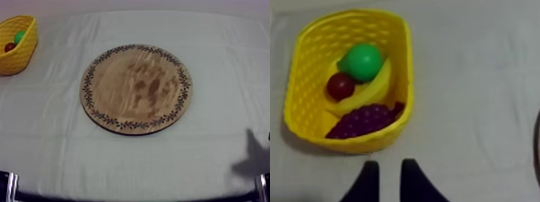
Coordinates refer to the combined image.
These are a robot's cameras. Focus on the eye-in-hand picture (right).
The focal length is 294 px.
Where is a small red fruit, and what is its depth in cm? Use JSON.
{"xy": [339, 85], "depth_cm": 50.4}
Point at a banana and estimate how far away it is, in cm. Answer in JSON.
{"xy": [377, 86], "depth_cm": 49.5}
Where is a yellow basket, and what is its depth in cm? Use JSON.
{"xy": [299, 88], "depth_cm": 46.9}
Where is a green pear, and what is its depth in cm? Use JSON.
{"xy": [361, 61], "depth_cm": 50.2}
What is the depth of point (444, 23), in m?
0.582
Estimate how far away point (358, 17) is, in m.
0.509
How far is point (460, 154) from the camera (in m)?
0.455
